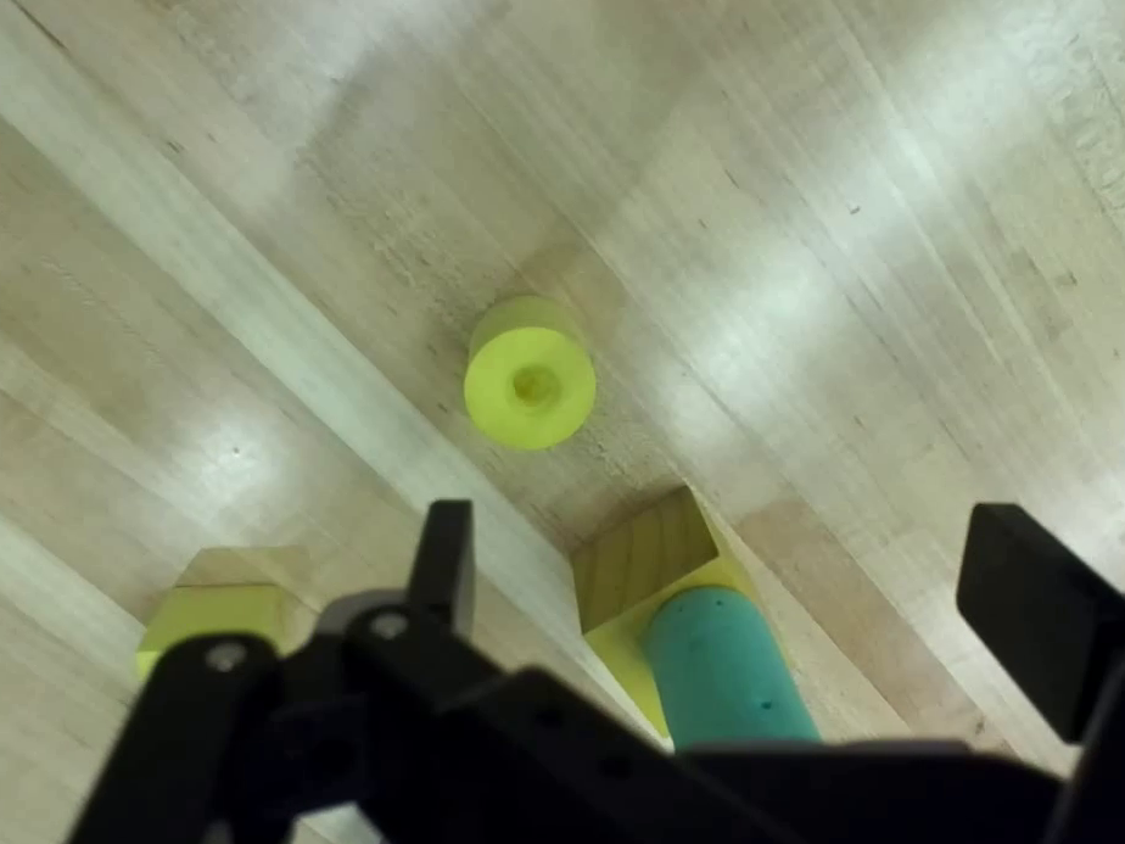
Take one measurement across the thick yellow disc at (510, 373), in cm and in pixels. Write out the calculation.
True size ≈ 3.7 cm
Edges: (464, 373), (595, 373)
Apparent size = 595 - 464 = 131 px
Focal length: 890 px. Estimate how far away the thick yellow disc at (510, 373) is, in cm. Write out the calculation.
Depth = focal length · true size / apparent size = 890 · 3.7 / 131 = 25.1 cm
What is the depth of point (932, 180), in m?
0.28
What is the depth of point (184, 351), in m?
0.28
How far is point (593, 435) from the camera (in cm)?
30.3
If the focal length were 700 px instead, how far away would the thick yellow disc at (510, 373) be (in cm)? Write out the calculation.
Depth = focal length · true size / apparent size = 700 · 3.7 / 131 = 19.8 cm
